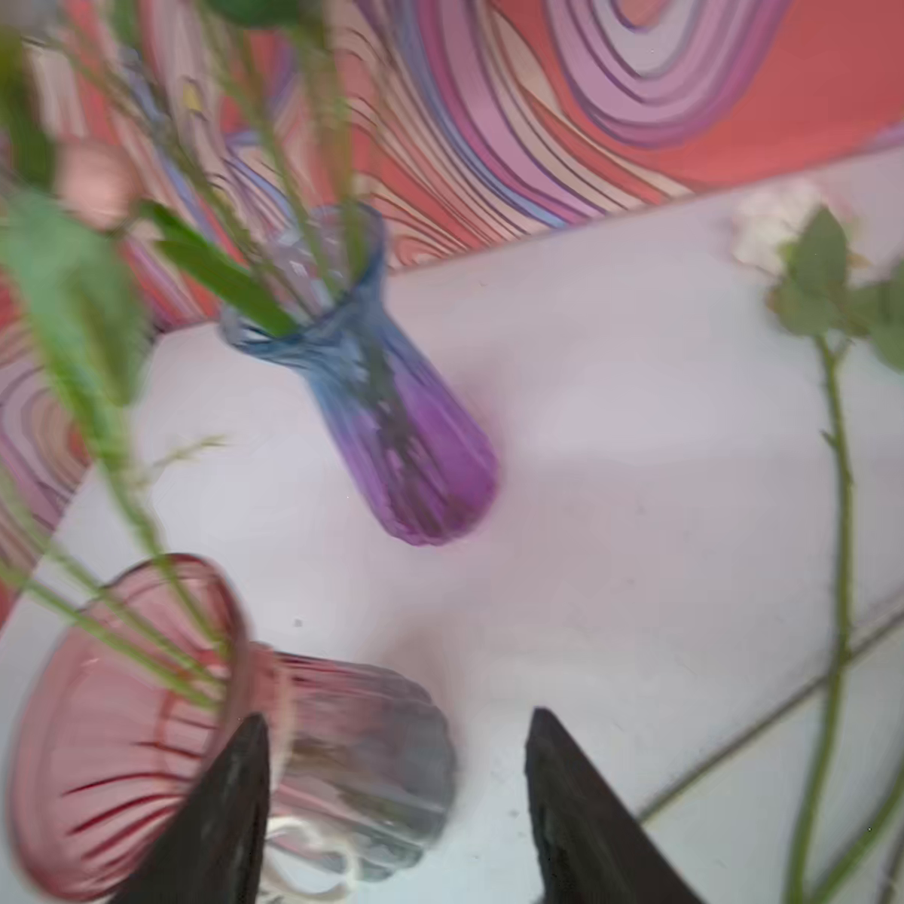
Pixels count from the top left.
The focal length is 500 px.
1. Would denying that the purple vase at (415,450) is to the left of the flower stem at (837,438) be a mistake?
yes
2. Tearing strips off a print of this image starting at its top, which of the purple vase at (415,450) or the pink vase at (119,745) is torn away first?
the purple vase
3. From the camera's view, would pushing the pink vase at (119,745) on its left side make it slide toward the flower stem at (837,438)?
yes
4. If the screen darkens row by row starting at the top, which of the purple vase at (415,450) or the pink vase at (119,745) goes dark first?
the purple vase
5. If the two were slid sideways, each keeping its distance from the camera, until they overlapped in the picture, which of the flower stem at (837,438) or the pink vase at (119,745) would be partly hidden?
the flower stem
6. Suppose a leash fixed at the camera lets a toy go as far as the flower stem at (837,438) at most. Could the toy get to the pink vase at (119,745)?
yes
